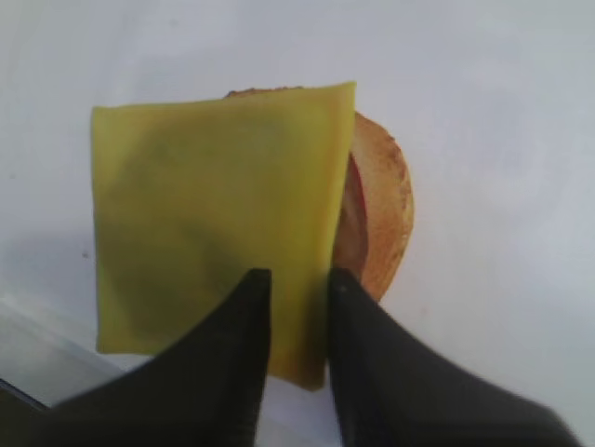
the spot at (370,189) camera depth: 15.8 centimeters
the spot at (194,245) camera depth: 13.4 centimeters
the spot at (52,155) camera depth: 20.2 centimeters
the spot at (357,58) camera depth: 18.4 centimeters
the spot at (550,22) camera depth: 17.3 centimeters
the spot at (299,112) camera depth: 13.1 centimeters
